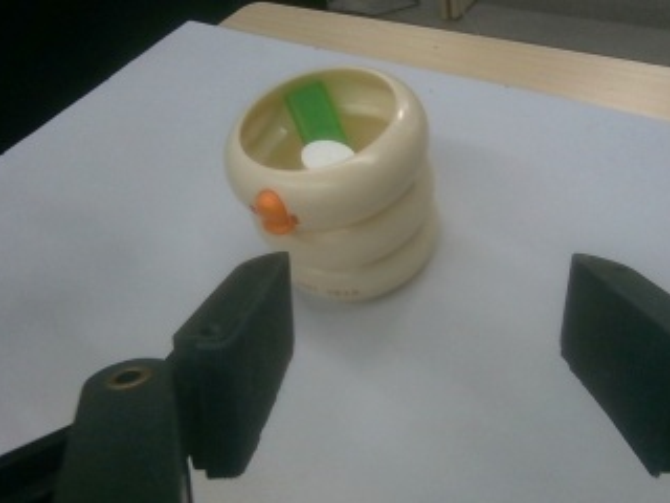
Query: Is the cream holder located at [346, 214] too wide for a parallel gripper with a 4.2 cm stroke?
Options: No | Yes
Result: Yes
Query: Looking through the camera, how would the green marker located at [327, 151] have to move, left/right, up/down and forward/back, to end up at the cream holder located at [346, 214]?
Options: 1.0 cm right / 3.1 cm down / 1.4 cm back | 1.0 cm right / 3.1 cm up / 1.4 cm back
Result: 1.0 cm right / 3.1 cm down / 1.4 cm back
